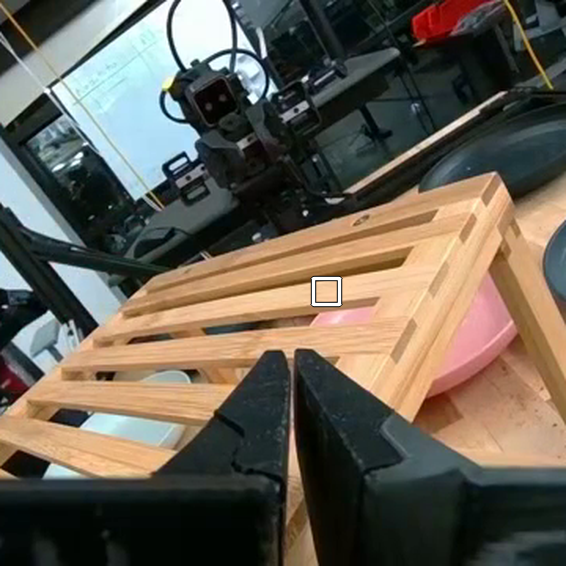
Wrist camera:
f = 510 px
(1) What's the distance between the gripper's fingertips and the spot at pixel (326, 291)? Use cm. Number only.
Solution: 8
